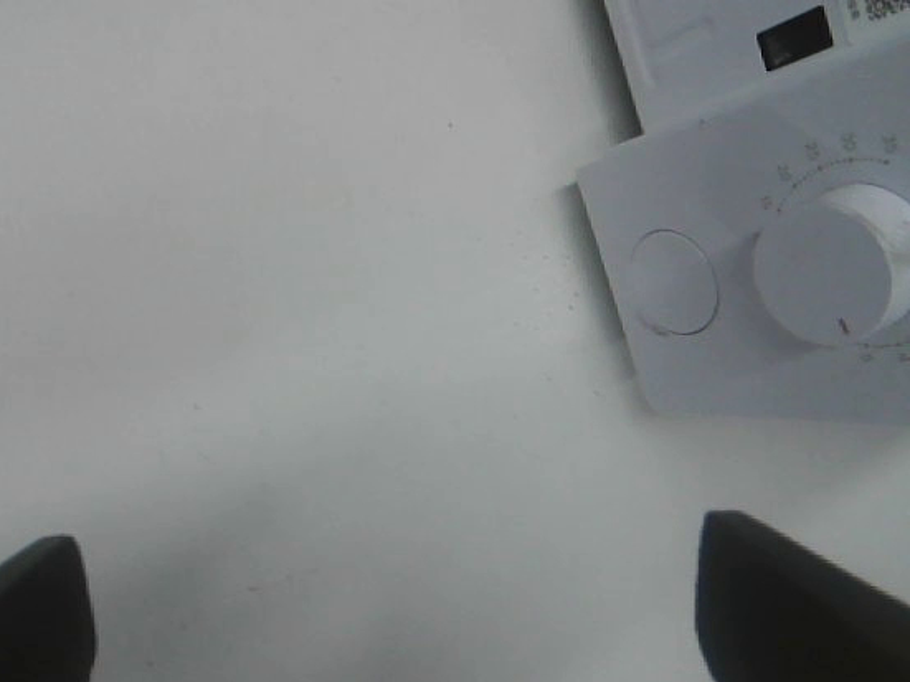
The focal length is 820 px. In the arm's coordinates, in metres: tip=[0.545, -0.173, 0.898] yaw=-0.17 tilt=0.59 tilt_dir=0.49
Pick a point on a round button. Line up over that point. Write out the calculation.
Round button: at (674, 281)
Spot straight below the gripper: (159, 469)
Gap right in the picture ≈ 0.142 m
Gap up in the picture ≈ 0.056 m
Picture right, in the arm's axes = (cos(yaw), sin(yaw)) = (cos(-0.17), sin(-0.17)) = (0.986, -0.169)
Picture up, in the arm's axes = (-sin(yaw), cos(yaw)) = (0.169, 0.986)
Move = gap right * picture right + gap up * picture up = 0.142 * (0.986, -0.169) + 0.056 * (0.169, 0.986) = (0.149, 0.031) m
Goal = tip + move = (0.545, -0.173) + (0.149, 0.031) = (0.694, -0.142) m
Distance to move = sqrt(0.149^2 + 0.031^2) = 0.152 m
Lined up before the move (within 0.02 m)? 0.152 >= 0.02, so no
